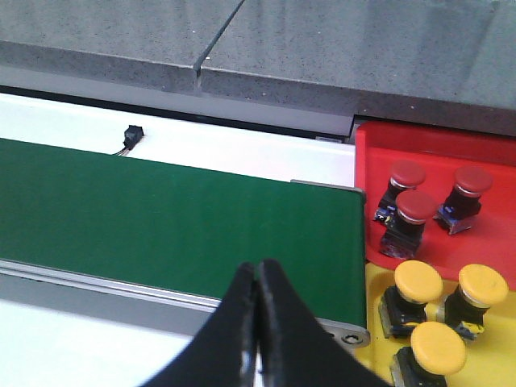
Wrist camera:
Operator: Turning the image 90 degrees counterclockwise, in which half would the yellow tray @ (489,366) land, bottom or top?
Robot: Top
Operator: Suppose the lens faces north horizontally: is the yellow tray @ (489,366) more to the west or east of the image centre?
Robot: East
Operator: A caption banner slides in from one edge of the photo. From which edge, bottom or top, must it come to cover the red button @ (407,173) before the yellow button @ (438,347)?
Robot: Top
